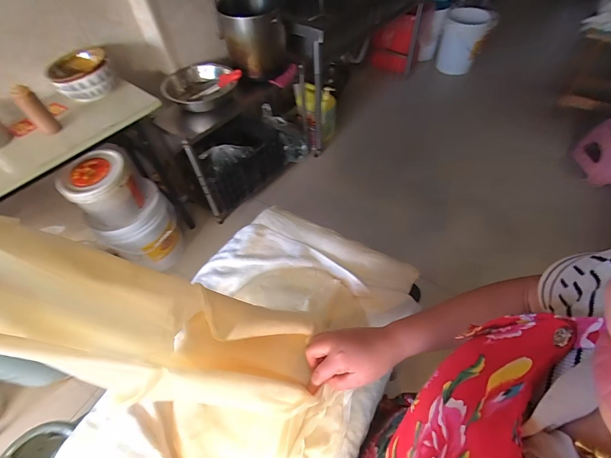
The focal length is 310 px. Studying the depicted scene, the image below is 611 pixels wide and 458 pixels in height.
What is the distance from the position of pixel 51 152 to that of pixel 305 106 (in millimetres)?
1400

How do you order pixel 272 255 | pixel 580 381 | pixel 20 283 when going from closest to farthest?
pixel 580 381 → pixel 20 283 → pixel 272 255

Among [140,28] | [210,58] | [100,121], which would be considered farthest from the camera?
[210,58]

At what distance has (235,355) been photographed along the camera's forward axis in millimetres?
421

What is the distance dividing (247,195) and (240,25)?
2.591 ft

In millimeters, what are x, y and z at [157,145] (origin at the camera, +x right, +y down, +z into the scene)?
(-733, -415, 1544)

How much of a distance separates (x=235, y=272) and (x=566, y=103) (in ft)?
8.336

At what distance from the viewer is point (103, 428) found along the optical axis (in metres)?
0.438

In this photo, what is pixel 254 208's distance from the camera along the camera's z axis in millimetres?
1831

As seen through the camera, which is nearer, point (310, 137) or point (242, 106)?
point (242, 106)

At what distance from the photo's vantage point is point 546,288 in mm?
333

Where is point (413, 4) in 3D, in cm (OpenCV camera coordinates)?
(75.4, -156.8, 217.9)

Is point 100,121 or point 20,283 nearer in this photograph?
point 20,283

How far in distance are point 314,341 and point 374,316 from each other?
13.5cm

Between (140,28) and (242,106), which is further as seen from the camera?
(242,106)

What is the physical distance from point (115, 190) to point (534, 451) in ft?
4.487

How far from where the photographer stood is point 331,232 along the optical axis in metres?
0.620

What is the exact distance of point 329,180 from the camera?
2.055 metres

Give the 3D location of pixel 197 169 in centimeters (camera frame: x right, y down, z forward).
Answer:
(-50.0, -27.4, 144.6)

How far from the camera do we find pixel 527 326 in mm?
262

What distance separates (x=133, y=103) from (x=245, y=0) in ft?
2.257

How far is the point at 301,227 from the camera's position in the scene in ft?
2.050

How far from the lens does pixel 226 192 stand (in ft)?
5.237
